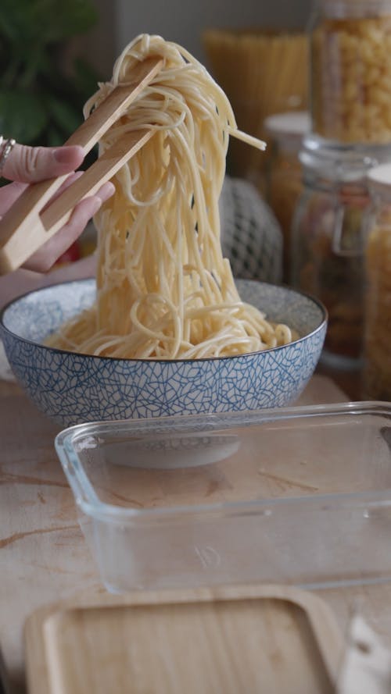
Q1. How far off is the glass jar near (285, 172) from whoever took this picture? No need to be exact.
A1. Approx. 1.6 metres

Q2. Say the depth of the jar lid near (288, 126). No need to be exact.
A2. Approx. 1.5 metres

